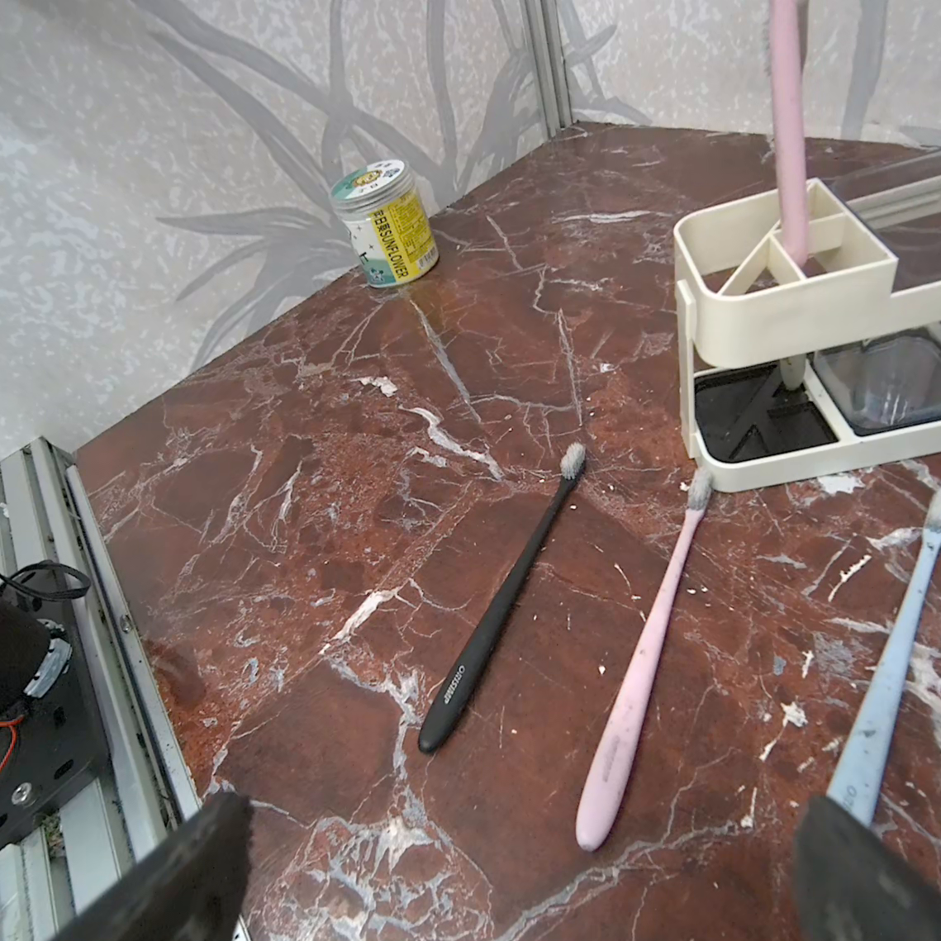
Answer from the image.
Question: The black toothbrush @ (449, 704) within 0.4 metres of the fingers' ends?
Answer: Yes.

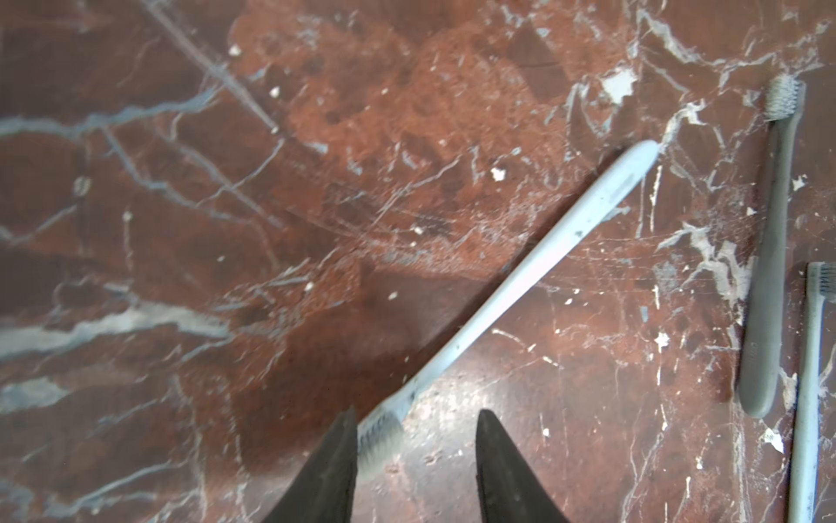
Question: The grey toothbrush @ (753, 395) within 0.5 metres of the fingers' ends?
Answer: Yes.

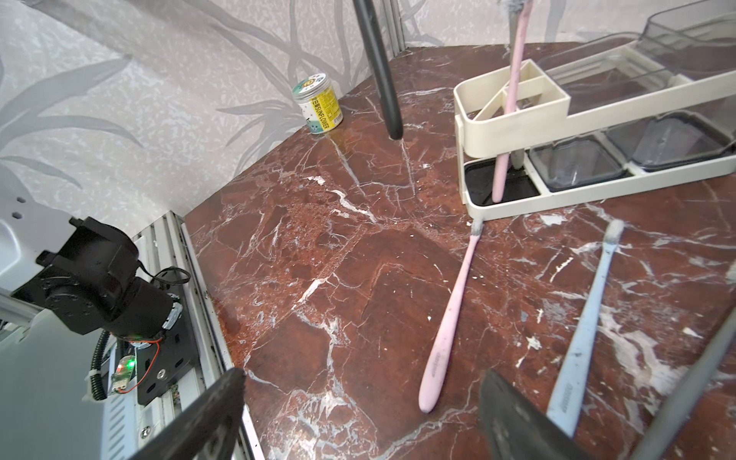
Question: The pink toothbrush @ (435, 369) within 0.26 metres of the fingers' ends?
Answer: Yes.

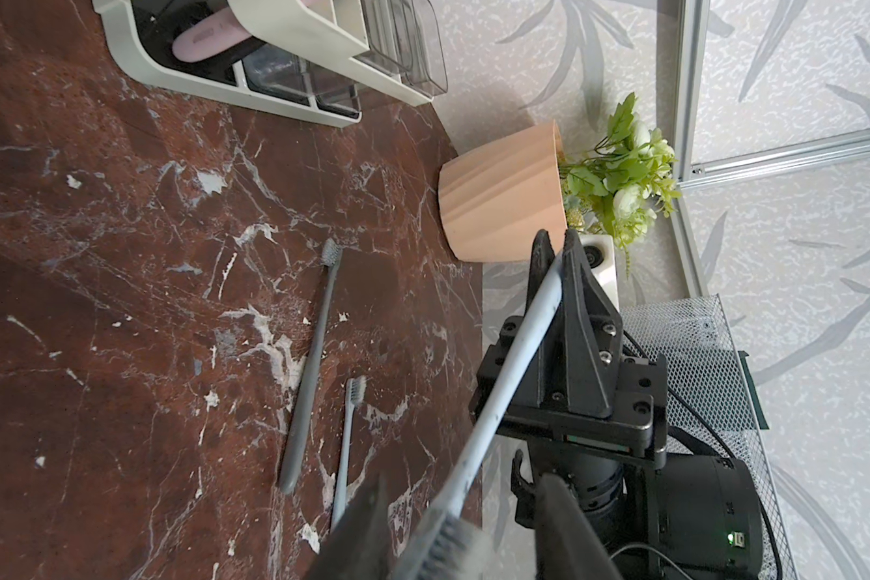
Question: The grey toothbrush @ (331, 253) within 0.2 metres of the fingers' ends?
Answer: No.

